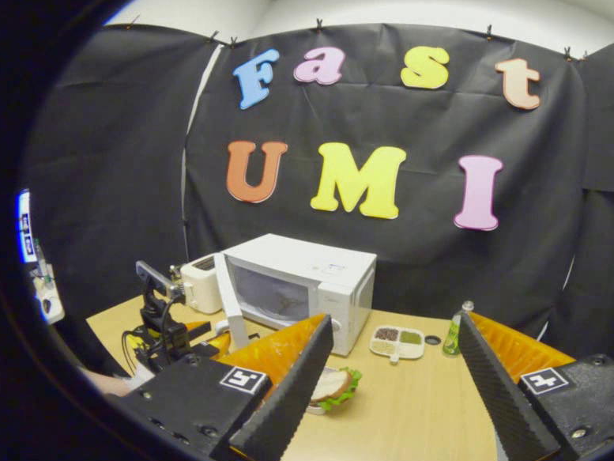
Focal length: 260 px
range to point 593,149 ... 407 millimeters
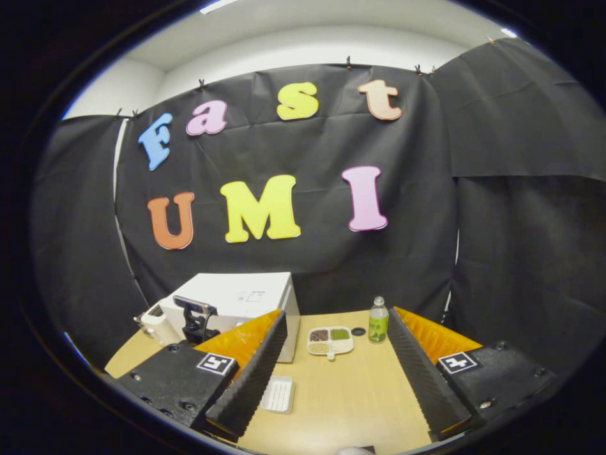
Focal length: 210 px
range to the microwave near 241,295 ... 594 millimeters
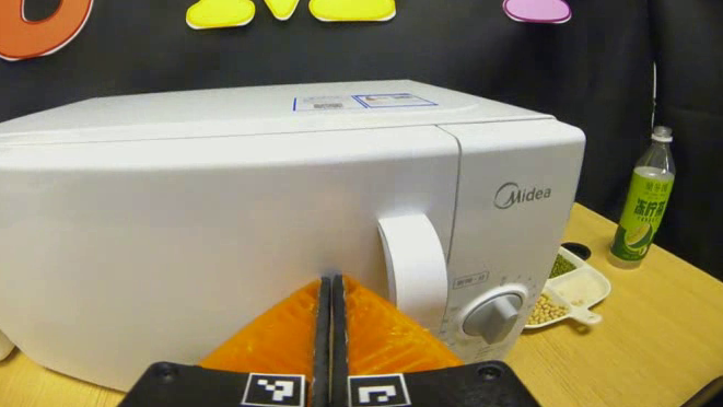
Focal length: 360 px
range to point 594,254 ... 431 millimeters
